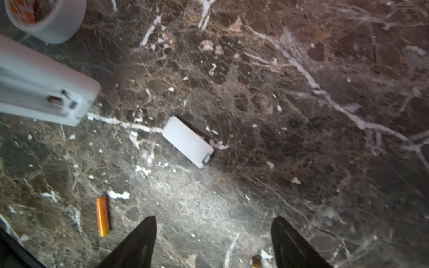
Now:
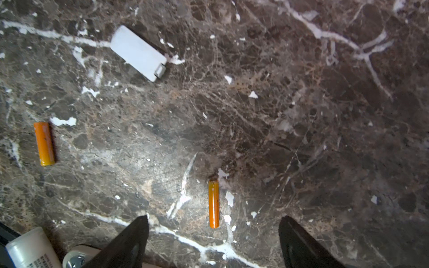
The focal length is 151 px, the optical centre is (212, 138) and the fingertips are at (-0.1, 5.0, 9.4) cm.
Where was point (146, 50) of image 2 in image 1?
[194, 140]
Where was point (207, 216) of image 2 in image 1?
out of view
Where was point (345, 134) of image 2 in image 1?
[399, 226]
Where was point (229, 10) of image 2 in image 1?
[271, 102]
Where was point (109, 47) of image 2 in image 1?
[161, 133]
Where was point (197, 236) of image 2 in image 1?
out of view
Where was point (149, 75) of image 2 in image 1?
[196, 161]
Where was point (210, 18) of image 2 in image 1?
[253, 109]
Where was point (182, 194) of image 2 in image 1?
out of view
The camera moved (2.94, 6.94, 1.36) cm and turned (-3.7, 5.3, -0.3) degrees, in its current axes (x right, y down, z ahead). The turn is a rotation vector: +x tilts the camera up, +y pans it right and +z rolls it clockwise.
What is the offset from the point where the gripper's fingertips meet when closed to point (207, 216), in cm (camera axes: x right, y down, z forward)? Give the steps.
Match in image 1: out of view, so can't triangulate
Depth: about 15.7 cm
Right of the camera: about -0.6 cm
Down from the camera: about 7.5 cm
Offset = (right, down, depth) - fingertips = (-0.6, 7.5, 15.7) - (-0.1, 5.0, 9.4) = (-0.5, 2.5, 6.3) cm
Would the fingertips close on that exact spot? no
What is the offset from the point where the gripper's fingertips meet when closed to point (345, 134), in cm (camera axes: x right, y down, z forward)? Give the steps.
Match in image 1: (399, 226)
Lens distortion: small, but non-square pixels can throw off triangulation
Depth: about 14.2 cm
Right of the camera = (x - centre x) * depth / focal length = (345 - 212) * 14.2 / 151 = 12.5 cm
Down from the camera = (y - centre y) * depth / focal length = (134 - 138) * 14.2 / 151 = -0.4 cm
Offset = (right, down, depth) - fingertips = (12.5, -0.4, 14.2) - (-0.1, 5.0, 9.4) = (12.6, -5.4, 4.8) cm
Would the fingertips close on that exact spot? no
